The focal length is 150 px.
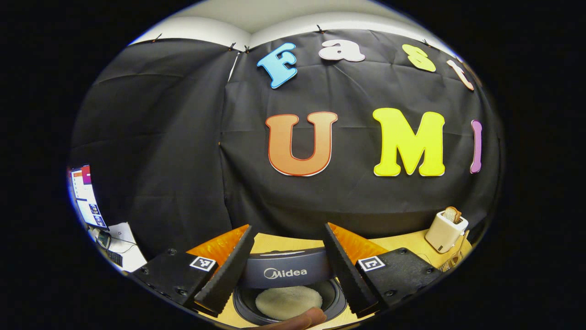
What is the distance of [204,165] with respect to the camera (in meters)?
0.60

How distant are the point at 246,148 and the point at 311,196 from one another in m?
0.37

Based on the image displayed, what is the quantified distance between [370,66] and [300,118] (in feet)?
1.40

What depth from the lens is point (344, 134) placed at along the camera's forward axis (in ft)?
1.64

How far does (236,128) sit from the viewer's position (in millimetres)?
639

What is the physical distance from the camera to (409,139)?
0.39 m

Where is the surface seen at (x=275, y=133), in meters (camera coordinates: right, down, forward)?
(-0.070, -0.158, 0.595)

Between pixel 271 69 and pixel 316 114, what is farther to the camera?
pixel 271 69

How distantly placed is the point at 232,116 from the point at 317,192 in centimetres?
56.8

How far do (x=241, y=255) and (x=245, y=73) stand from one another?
92.4 centimetres

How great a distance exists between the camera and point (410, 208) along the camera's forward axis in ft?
1.33

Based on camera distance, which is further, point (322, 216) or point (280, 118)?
point (280, 118)

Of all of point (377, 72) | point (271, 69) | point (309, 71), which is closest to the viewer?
point (377, 72)

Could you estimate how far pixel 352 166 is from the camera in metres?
0.49

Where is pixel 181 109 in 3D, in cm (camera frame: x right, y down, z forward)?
(-52.1, -30.4, 48.6)

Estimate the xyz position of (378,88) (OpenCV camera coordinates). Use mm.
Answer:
(336, -343, 412)

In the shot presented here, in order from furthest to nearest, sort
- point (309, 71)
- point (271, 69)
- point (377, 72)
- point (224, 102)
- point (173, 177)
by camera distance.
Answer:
point (224, 102)
point (271, 69)
point (309, 71)
point (173, 177)
point (377, 72)

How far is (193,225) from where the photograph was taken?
0.53 meters

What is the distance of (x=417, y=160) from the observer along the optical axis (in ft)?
1.26

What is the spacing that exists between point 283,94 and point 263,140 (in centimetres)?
26.4

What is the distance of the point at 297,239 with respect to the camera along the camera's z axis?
0.58m

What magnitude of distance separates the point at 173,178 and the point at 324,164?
2.141ft

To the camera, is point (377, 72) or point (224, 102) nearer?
point (377, 72)
